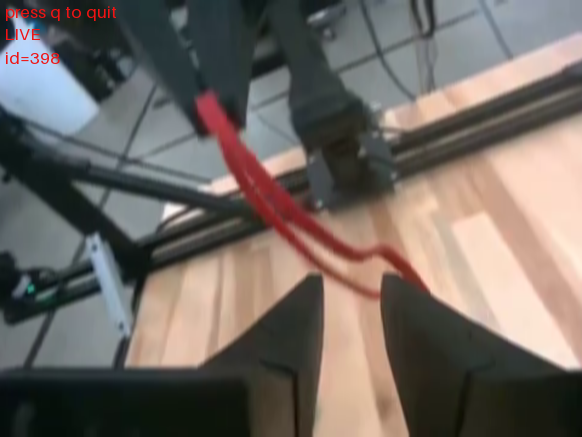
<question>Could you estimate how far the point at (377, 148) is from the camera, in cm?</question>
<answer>54.5 centimetres.</answer>
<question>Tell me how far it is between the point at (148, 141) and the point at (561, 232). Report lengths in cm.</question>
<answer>339.5 centimetres.</answer>
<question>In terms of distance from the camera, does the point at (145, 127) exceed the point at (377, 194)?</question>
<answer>Yes.</answer>
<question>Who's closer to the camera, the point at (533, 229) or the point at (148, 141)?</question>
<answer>The point at (533, 229).</answer>
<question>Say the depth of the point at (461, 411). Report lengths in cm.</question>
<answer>5.9 centimetres.</answer>
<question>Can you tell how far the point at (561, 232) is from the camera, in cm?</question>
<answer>39.0 centimetres.</answer>
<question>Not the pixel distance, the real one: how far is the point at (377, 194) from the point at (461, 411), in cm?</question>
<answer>49.6 centimetres.</answer>
